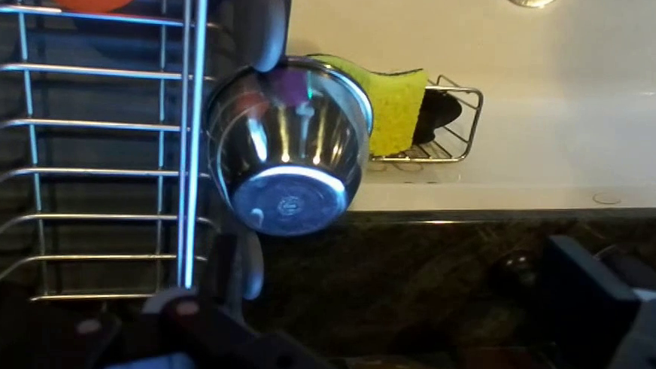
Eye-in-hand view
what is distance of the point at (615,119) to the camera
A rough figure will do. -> roughly 28 inches
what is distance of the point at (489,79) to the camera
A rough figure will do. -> roughly 27 inches
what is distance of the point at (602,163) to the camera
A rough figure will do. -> roughly 24 inches
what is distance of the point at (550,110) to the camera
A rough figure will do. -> roughly 27 inches
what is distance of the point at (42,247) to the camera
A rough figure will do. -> roughly 13 inches
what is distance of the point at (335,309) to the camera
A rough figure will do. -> roughly 19 inches
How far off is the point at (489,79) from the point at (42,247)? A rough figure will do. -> roughly 21 inches
